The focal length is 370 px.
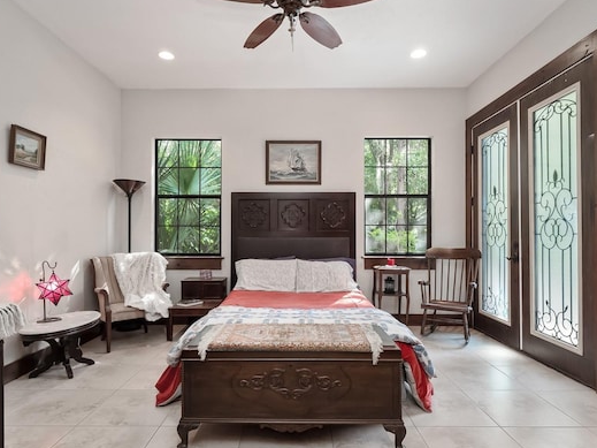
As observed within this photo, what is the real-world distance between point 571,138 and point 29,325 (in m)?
4.80

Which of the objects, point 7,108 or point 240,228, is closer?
point 7,108

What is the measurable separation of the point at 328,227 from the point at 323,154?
0.97 m

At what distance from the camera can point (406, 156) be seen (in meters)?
5.05

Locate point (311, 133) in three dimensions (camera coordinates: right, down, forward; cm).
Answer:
(17, -121, 495)

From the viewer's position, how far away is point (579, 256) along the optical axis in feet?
9.71

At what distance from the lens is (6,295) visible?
9.83 feet

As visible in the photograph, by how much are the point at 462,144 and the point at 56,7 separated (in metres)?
4.65

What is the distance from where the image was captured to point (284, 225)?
4898 millimetres

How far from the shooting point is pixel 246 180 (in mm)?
4945

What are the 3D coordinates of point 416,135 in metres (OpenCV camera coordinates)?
(1.58, -1.18, 4.96)

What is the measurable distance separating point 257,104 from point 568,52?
3.36m

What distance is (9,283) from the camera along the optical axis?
3.02 metres

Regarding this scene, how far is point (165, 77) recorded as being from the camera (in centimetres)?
459

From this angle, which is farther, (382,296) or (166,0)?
(382,296)

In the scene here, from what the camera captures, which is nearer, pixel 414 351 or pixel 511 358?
pixel 414 351

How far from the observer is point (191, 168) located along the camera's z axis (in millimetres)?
5068

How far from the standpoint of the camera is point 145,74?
4.49 meters

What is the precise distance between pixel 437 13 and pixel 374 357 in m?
2.93

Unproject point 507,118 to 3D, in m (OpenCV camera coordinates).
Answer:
(2.22, -1.12, 3.97)

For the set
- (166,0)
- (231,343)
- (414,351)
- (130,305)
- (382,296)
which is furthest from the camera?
(382,296)

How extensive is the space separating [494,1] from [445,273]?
3.06m

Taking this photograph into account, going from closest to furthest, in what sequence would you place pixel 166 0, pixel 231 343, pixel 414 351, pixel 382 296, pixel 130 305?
pixel 231 343 → pixel 414 351 → pixel 166 0 → pixel 130 305 → pixel 382 296
